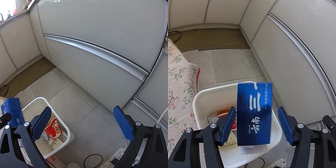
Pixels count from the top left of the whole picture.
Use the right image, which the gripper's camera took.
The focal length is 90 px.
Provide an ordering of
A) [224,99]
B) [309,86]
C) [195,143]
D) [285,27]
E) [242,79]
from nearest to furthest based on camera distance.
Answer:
[195,143], [224,99], [309,86], [285,27], [242,79]

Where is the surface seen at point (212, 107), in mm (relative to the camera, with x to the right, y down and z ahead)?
(-157, 91, 315)

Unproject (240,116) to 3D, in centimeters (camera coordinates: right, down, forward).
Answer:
(-1.3, 3.6, 9.4)

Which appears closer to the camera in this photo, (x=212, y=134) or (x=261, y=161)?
(x=212, y=134)

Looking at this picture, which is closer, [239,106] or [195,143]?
[195,143]

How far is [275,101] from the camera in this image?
0.622 m

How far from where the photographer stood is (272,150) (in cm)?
43.5

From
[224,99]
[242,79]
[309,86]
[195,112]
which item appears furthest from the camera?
[242,79]

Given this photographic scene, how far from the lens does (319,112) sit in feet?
1.014

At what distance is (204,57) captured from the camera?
0.573m

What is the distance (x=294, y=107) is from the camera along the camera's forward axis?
0.445m

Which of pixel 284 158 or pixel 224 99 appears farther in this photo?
pixel 284 158

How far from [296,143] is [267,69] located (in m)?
0.567

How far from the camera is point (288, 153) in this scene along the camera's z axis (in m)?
0.443

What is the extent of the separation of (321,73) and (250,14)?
0.758m

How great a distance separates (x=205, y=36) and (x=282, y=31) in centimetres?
68.7

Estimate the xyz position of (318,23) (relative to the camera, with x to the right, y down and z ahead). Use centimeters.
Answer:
(28.4, -27.1, 23.7)

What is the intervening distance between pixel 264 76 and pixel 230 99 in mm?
456

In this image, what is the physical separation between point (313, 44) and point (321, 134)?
388mm

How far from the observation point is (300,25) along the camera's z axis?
12.55 inches

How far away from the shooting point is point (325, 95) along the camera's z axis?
0.919ft

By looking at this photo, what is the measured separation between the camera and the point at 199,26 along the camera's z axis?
667mm
